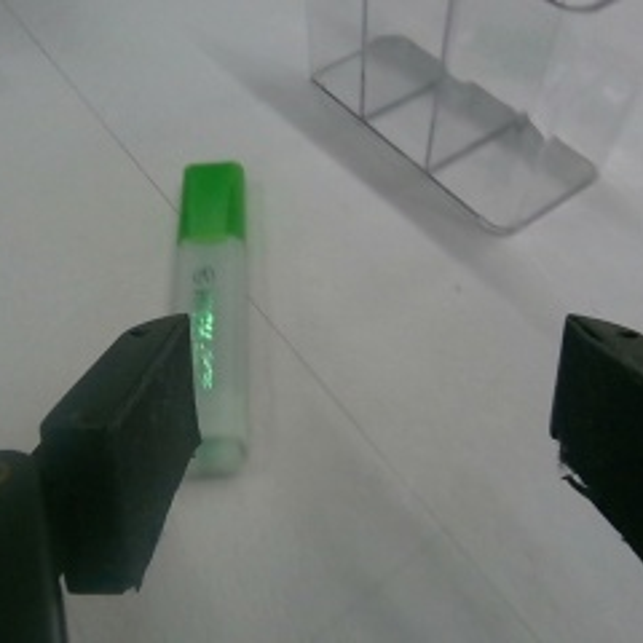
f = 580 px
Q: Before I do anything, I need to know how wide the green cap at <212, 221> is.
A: roughly 2.2 cm
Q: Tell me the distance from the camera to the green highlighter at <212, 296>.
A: roughly 18.9 cm
